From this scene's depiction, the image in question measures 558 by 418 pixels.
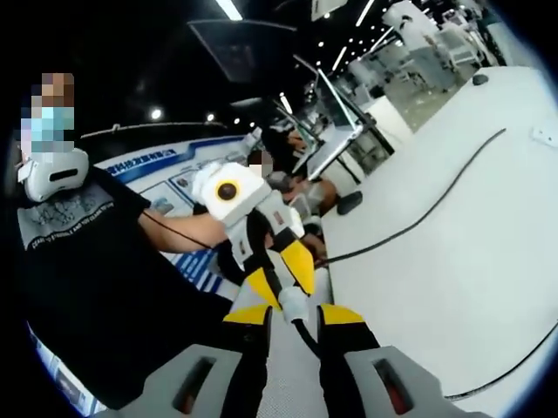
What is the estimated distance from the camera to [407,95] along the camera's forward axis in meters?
2.915

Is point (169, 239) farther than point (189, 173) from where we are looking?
No

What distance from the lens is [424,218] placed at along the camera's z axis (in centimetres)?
28.0

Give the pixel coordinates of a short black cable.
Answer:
(308, 339)

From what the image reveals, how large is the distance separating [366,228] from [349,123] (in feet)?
1.199

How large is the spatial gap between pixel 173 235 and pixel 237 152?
3363mm

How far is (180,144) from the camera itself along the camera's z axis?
2.048m

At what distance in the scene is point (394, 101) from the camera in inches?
130.06

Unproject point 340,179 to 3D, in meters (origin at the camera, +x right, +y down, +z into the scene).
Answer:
(0.553, -0.383, 1.831)

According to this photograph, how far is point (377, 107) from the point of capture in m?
1.450

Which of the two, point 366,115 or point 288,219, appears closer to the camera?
point 288,219

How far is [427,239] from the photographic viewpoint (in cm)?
24.8

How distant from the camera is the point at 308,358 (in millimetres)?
239

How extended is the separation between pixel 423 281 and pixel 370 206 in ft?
0.938

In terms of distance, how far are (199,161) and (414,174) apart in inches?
97.51

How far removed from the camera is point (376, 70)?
11.231 feet

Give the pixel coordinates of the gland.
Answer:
(293, 306)

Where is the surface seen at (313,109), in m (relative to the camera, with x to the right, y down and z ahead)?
(0.754, -3.078, 4.600)

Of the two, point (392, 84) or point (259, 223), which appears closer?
point (259, 223)
